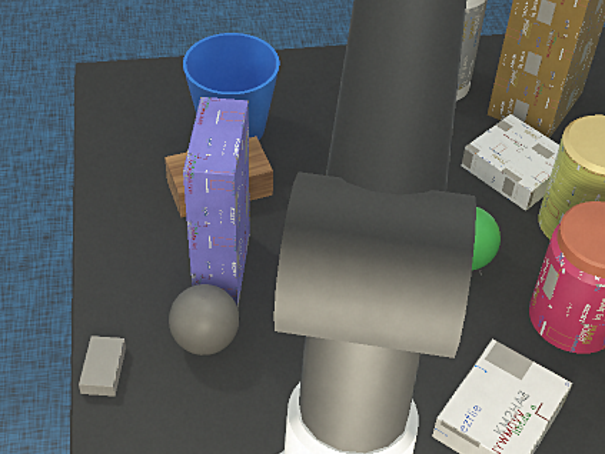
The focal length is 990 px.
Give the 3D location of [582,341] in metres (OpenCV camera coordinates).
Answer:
(0.227, 0.093, 0.810)

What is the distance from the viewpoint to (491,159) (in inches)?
36.91

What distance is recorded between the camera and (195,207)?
756 millimetres

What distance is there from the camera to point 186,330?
0.780 m

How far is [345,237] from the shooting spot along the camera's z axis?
29.6 centimetres

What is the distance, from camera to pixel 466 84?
1.027 meters

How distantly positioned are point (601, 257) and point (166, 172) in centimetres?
40.5

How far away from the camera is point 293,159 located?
0.969 metres

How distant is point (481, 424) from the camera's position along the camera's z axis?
749 millimetres

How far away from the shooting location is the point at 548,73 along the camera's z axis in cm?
94.2

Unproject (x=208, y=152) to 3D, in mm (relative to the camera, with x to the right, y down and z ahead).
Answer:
(-71, -56, 740)

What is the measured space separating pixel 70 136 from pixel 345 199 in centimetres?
171.9

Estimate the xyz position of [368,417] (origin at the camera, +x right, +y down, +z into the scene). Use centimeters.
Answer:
(2.2, 6.4, 33.7)

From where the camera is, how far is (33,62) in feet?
6.867
